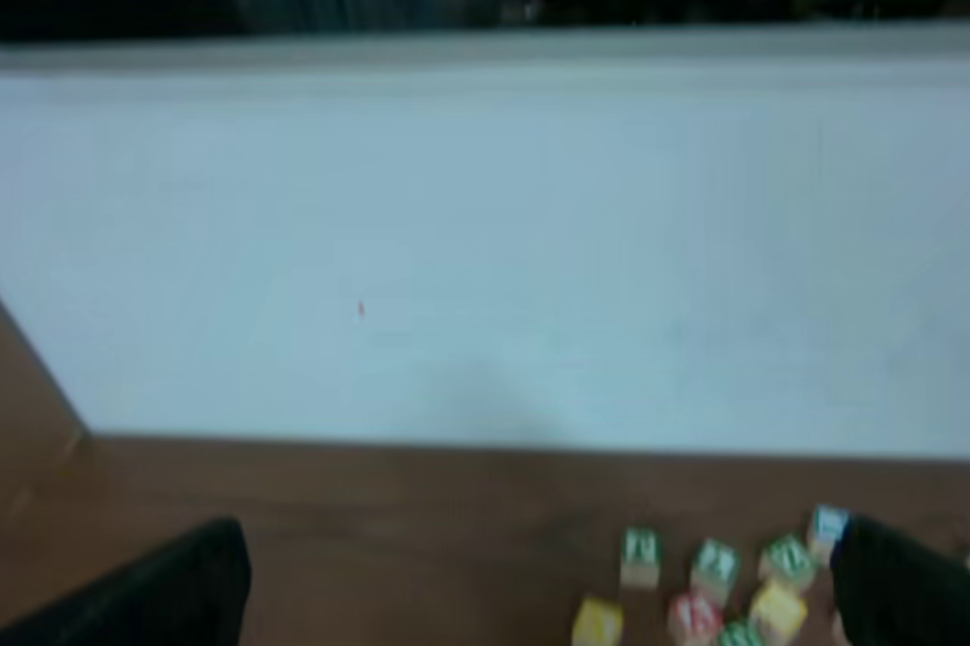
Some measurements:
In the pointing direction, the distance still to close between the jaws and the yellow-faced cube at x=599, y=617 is 23.9 cm.
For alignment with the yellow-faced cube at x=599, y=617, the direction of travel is right.
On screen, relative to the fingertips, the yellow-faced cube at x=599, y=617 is lower.
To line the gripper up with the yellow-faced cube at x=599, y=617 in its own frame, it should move 4.7 cm to the right and 30.9 cm down.
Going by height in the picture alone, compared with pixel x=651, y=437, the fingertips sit lower.
